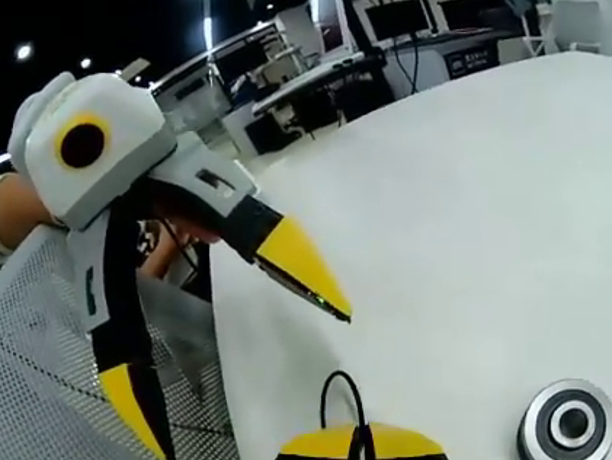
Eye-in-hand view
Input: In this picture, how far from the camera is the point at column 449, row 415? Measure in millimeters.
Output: The depth is 109 millimeters.
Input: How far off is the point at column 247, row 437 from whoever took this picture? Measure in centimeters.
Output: I'd estimate 15 centimeters.
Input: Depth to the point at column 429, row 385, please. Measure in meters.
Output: It's 0.13 meters away.
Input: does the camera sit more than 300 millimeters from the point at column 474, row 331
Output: nope
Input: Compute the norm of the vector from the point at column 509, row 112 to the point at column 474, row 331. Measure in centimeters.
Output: Around 36 centimeters, point to point.
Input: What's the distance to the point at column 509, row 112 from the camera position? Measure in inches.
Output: It's about 13 inches away.
